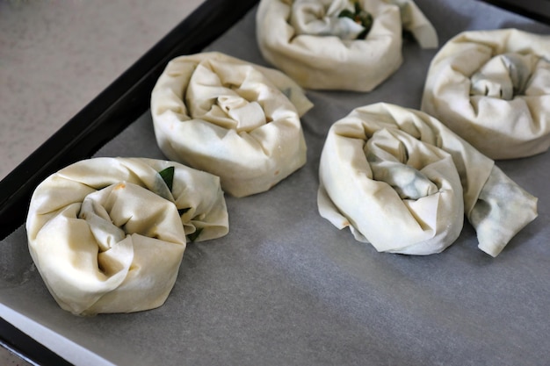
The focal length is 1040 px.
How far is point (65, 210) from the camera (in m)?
0.585
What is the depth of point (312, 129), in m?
0.702
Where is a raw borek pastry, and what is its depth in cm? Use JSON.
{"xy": [415, 184], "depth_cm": 62.3}
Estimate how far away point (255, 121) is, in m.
0.651
